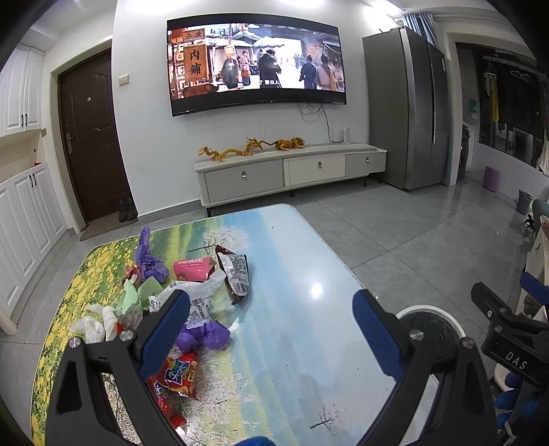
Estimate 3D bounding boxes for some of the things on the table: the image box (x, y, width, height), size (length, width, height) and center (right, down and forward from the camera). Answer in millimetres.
1. red snack wrapper: [215, 245, 35, 60], [104, 43, 35], [-56, 75, 304] mm

